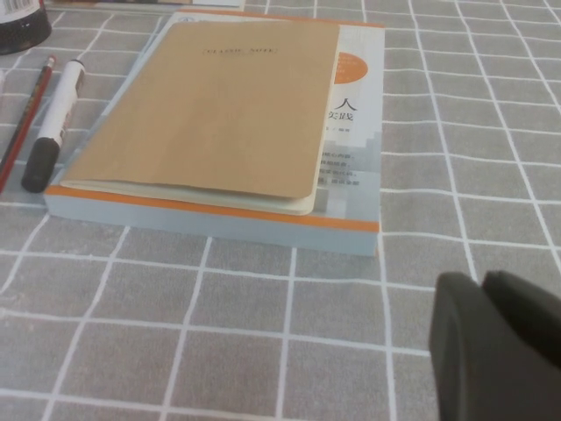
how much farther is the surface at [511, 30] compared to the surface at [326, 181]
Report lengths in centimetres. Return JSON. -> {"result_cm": 19.6}
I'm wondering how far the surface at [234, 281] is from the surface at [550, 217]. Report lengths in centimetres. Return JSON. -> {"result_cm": 19.1}
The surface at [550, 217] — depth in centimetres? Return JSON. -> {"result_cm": 31.6}
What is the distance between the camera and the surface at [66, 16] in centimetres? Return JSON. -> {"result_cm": 50.6}
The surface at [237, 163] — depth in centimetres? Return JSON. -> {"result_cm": 30.2}
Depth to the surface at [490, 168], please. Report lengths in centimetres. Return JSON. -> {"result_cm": 35.0}
